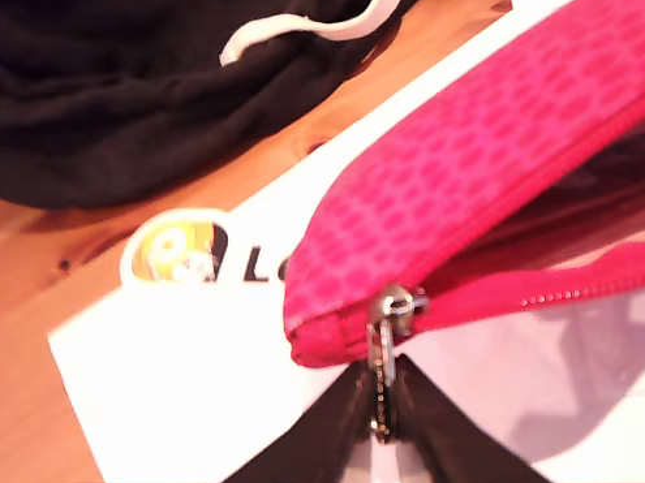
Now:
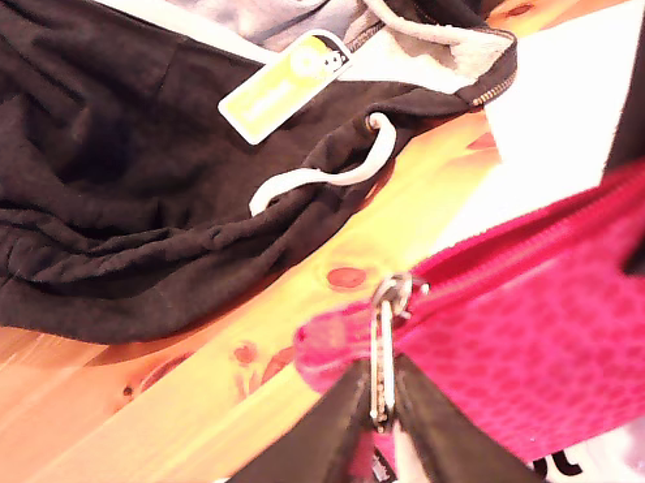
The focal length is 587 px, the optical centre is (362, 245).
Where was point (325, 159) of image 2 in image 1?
[315, 5]
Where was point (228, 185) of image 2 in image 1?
[197, 34]
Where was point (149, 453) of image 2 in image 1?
[83, 337]
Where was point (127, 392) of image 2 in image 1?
[63, 266]
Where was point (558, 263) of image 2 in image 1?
moved
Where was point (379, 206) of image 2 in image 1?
[377, 73]
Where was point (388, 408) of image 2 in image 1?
moved
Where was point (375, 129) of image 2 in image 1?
out of view
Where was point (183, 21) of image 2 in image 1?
out of view
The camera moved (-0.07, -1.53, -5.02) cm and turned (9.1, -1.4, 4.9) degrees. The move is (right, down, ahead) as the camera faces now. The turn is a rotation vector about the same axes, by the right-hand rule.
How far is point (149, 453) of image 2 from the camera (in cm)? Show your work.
Same point in image 1: (83, 337)
Lens distortion: small
Without the rotation = (83, 337) rotated by (-9.1, 1.4, -4.9) degrees = (102, 458)
Parallax in x = 102 - 149 = -47 px
Pixels from centre = 102 - 362 = -260 px
Depth = (focal length * move right - pixels from centre * move ahead) / parallax = (587 * (-0.07) - (-260) * (-5.02)) / (-47) = (-41.09 - 1305.2) / (-47) = -1346.29 / (-47) = 28.6 cm
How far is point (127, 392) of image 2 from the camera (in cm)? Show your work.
Same point in image 1: (63, 266)
Lens distortion: small
Without the rotation = (63, 266) rotated by (-9.1, 1.4, -4.9) degrees = (81, 385)
Parallax in x = 81 - 127 = -46 px
Pixels from centre = 81 - 362 = -281 px
Depth = (focal length * move right - pixels from centre * move ahead) / parallax = (587 * (-0.07) - (-281) * (-5.02)) / (-46) = (-41.09 - 1410.62) / (-46) = -1451.71 / (-46) = 31.6 cm
